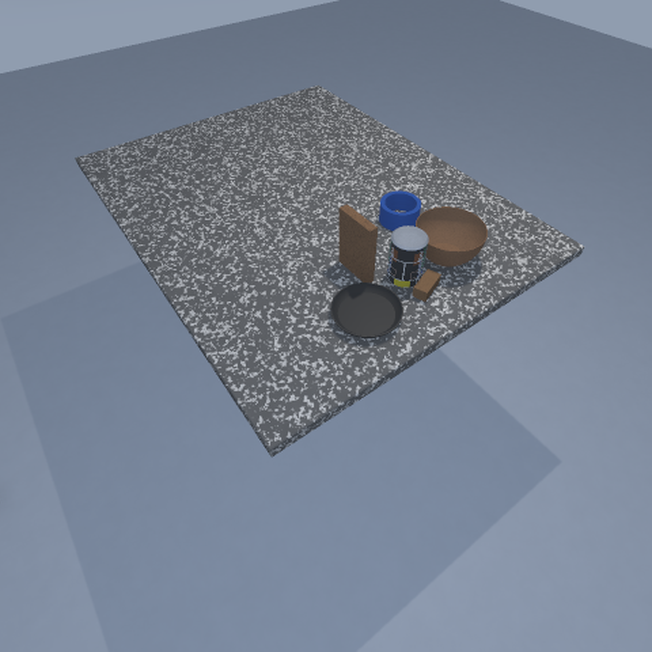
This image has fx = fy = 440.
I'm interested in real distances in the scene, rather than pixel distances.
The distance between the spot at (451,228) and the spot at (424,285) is 20 cm.
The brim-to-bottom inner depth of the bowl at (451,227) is 7 cm.
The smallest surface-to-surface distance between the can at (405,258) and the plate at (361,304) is 3 cm.
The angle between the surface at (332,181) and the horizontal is 0 deg.
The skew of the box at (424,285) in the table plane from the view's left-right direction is 55 deg.
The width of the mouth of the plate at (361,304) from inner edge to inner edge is 14 cm.
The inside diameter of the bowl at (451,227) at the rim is 15 cm.
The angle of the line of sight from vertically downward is 40 deg.
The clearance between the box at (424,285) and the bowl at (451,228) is 2 cm.
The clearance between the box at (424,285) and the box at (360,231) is 9 cm.
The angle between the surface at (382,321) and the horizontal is 0 deg.
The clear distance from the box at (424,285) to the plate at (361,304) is 4 cm.
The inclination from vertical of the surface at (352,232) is 0 deg.
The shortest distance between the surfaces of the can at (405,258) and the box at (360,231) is 3 cm.
